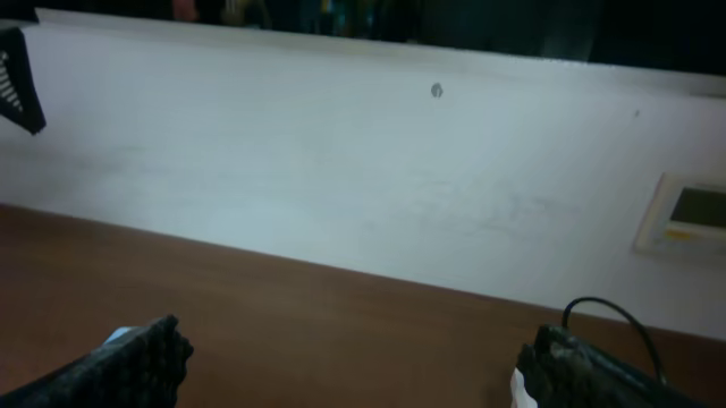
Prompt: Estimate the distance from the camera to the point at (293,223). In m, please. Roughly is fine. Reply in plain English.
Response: It's roughly 0.67m from the lens.

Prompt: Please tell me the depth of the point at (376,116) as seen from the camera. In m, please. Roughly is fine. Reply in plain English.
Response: 0.58m, roughly.

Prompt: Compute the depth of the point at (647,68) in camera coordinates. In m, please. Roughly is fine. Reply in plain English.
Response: Maybe 0.50m.

